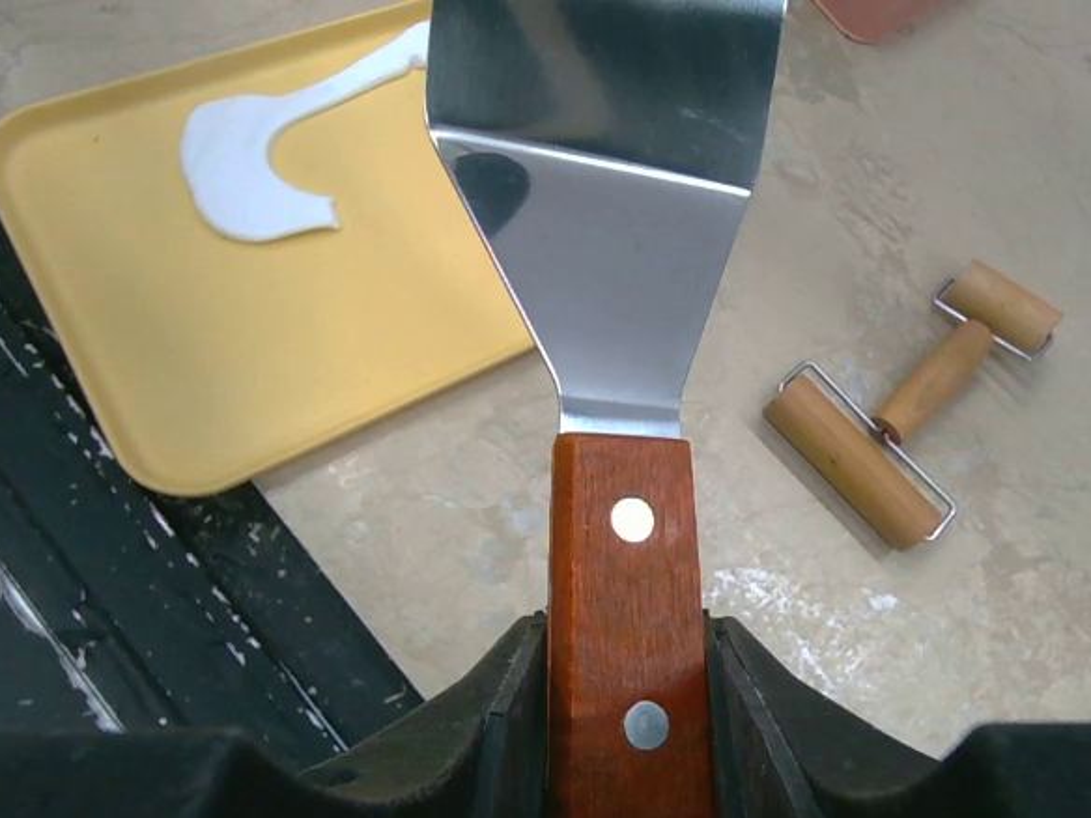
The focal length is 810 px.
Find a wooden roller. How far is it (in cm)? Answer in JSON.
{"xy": [817, 428], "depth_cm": 41.8}
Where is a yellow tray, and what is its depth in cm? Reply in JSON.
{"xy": [245, 346], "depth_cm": 39.1}
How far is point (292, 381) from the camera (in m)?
0.39
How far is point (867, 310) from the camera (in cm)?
48.1
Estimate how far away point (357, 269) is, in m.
0.42
